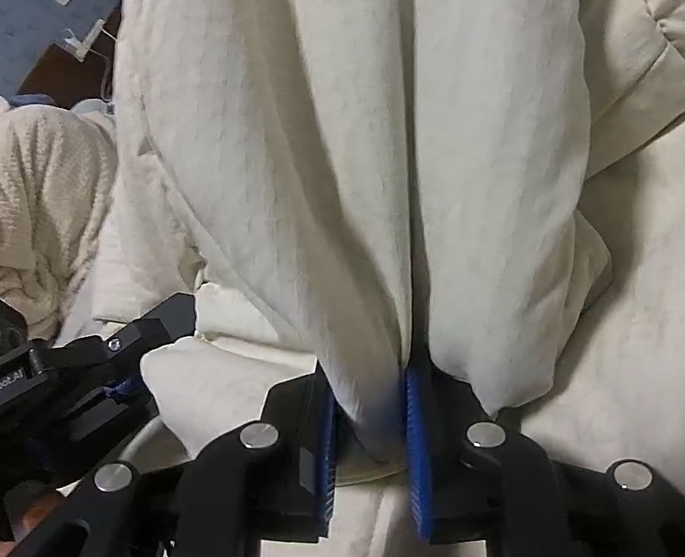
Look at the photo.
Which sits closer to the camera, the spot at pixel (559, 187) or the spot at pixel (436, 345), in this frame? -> The spot at pixel (559, 187)
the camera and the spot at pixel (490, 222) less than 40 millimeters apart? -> No
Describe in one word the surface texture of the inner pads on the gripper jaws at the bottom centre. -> ridged
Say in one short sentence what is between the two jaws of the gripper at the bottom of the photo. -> A fold of cream-coloured fabric is between the two jaws.
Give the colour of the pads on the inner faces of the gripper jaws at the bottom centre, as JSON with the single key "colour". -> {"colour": "blue"}
